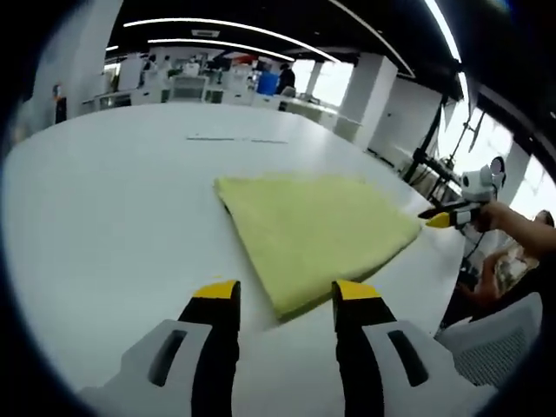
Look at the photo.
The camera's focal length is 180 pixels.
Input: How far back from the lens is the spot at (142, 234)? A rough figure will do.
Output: Its depth is about 6 in.
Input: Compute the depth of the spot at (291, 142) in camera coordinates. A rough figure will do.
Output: The spot at (291, 142) sits about 22 in away.
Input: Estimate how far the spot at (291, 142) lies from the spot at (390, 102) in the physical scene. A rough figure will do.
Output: Roughly 206 in.
